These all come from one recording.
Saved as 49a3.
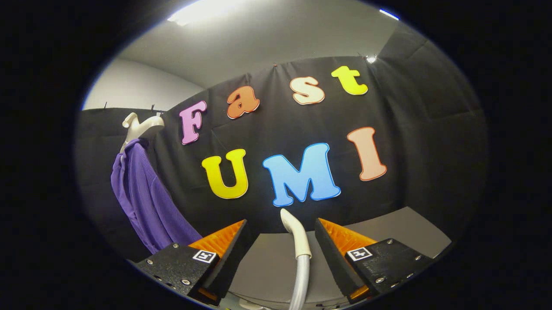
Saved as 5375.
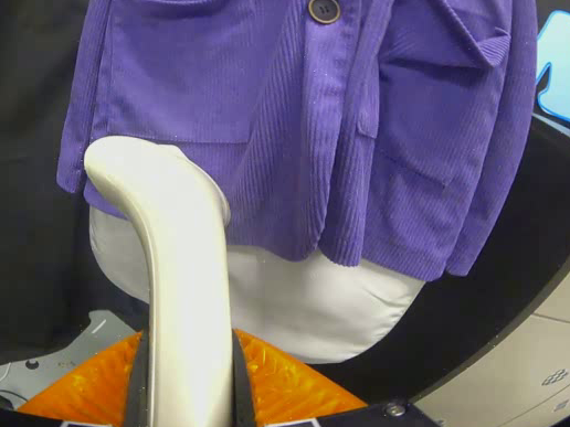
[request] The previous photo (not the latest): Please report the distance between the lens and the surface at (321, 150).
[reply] 25 inches
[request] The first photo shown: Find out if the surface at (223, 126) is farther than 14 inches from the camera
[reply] yes
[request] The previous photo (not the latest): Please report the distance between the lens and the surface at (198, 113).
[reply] 34 inches
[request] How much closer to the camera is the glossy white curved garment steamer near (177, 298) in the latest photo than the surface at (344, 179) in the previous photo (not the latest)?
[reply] 19 inches
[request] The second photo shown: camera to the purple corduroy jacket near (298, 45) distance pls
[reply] 8 inches
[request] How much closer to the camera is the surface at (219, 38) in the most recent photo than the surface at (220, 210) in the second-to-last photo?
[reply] 21 inches
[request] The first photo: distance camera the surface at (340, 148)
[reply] 24 inches
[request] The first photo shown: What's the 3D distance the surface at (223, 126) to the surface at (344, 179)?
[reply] 30 inches
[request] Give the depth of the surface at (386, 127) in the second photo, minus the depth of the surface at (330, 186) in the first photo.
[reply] -15 inches
